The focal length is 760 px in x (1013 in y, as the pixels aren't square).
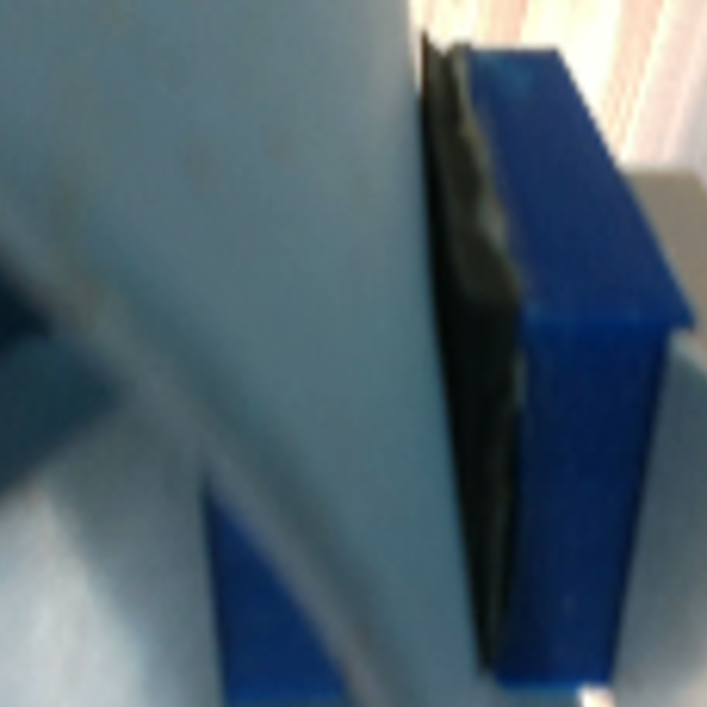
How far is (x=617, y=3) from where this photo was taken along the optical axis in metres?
0.566

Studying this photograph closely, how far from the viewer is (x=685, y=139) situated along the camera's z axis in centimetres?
59.1

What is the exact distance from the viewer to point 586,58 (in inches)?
22.51

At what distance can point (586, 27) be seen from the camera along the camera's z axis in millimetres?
567

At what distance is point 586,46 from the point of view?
0.570 meters

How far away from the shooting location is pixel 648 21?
57.0cm

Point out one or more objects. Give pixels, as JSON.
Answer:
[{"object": "blue cup", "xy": [579, 375]}]
